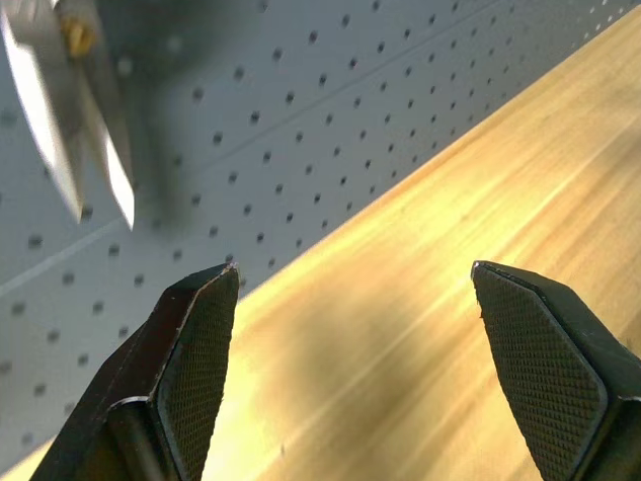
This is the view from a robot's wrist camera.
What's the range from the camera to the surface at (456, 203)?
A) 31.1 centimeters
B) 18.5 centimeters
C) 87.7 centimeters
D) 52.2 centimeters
A) 31.1 centimeters
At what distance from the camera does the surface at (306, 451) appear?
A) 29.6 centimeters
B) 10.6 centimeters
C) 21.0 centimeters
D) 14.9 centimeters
C) 21.0 centimeters
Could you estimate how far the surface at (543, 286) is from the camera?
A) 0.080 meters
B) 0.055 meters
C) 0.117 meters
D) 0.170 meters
A) 0.080 meters
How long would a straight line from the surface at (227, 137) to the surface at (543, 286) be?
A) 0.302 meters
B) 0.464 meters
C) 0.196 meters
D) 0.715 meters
C) 0.196 meters
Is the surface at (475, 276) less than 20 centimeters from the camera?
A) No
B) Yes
B) Yes
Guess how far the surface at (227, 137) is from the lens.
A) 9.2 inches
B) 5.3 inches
A) 9.2 inches
